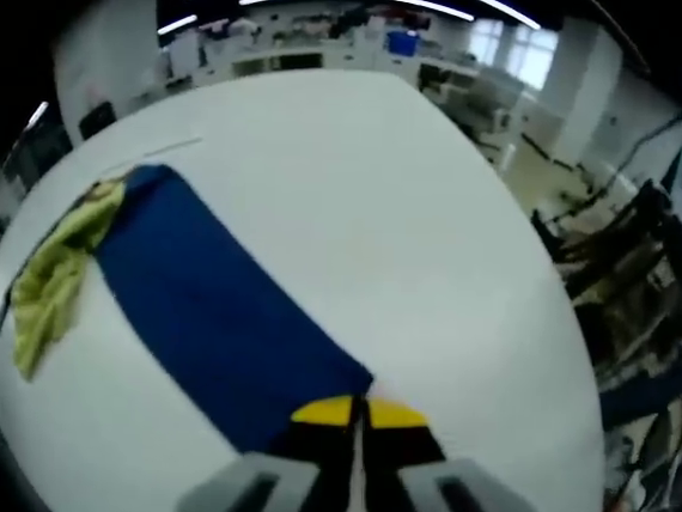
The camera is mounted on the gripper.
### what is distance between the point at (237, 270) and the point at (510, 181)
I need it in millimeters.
approximately 2496 mm

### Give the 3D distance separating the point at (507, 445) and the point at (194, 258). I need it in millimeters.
approximately 262 mm

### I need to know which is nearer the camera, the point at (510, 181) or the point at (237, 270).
the point at (237, 270)

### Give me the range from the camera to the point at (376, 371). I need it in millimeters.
approximately 132 mm

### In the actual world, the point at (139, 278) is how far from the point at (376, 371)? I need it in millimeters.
approximately 202 mm

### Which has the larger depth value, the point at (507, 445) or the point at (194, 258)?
the point at (194, 258)

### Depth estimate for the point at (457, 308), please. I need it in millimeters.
approximately 159 mm

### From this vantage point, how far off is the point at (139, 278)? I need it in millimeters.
approximately 163 mm

